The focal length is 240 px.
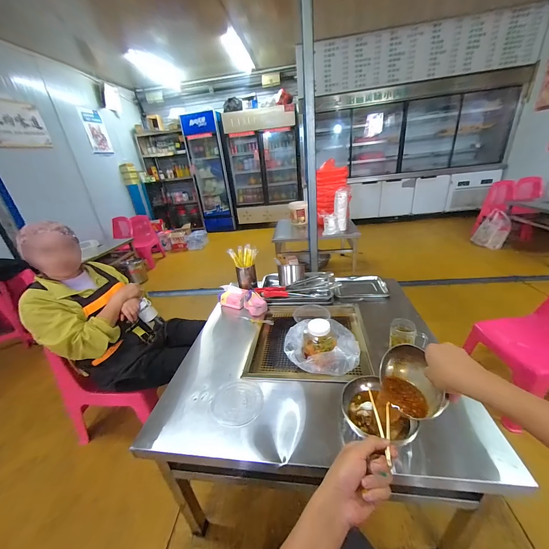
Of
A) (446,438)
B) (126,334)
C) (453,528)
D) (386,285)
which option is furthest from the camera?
(386,285)

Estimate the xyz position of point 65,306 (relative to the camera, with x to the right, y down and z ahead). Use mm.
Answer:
(-761, 117, 882)

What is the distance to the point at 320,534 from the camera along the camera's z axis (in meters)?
0.324

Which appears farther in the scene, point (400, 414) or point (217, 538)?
point (217, 538)

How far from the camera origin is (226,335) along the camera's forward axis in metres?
1.090

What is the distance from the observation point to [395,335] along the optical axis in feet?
2.467

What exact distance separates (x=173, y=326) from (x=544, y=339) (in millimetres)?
1586

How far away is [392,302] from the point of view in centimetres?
104.0

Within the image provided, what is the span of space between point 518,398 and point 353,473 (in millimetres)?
253

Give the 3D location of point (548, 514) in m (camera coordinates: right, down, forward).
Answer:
(0.834, 0.729, 0.739)

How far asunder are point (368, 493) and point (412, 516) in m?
0.768

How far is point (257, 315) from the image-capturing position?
1.043m

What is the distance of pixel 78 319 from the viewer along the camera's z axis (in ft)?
2.939

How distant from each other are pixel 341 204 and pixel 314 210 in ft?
1.026

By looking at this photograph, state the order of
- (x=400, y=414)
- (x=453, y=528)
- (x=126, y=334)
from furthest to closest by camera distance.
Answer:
(x=126, y=334) → (x=453, y=528) → (x=400, y=414)

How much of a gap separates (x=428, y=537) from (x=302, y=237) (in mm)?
2205

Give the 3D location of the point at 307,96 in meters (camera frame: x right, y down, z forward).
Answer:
(0.213, -1.166, 1.589)

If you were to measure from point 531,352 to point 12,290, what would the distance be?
3.185 metres

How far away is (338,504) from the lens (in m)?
0.343

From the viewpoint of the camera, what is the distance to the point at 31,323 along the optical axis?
0.851 m

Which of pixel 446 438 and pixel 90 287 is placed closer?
pixel 446 438

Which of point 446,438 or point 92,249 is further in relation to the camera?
point 92,249

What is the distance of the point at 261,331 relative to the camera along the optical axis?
995 mm
